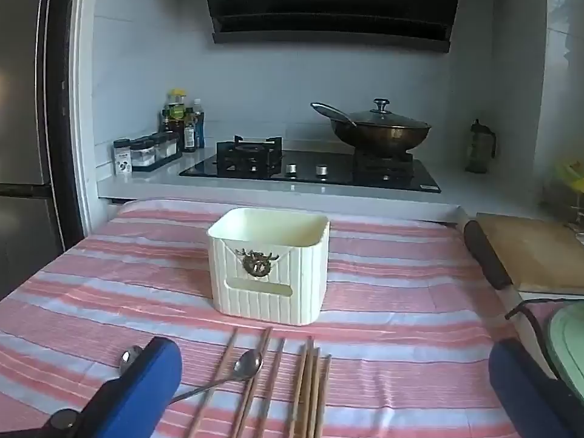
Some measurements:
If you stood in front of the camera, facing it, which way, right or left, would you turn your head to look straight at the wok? left
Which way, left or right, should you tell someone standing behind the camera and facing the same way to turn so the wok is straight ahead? right
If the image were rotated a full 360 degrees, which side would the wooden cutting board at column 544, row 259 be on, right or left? right
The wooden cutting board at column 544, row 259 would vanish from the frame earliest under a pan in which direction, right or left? left
